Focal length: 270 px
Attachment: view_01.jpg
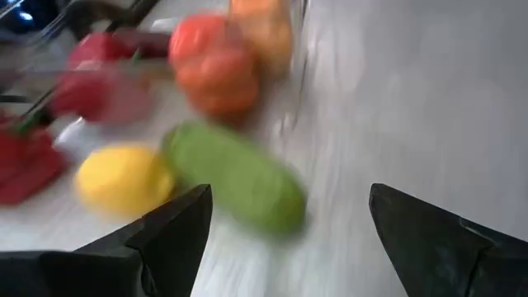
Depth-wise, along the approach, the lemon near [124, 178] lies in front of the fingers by 5.9 centimeters.
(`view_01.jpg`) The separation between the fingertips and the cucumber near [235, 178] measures 5.9 centimeters.
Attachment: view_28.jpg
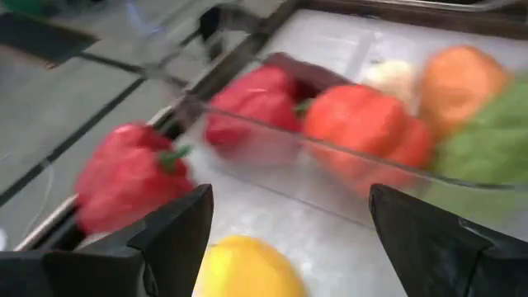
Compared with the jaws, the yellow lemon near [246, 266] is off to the left.
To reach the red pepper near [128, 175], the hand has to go left.
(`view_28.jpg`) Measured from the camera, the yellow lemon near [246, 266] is 14.1 centimeters away.
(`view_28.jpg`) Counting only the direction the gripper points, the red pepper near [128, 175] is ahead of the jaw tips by 5.0 centimeters.
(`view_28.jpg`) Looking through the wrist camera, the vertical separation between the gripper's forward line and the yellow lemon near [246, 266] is 5.0 centimeters down.
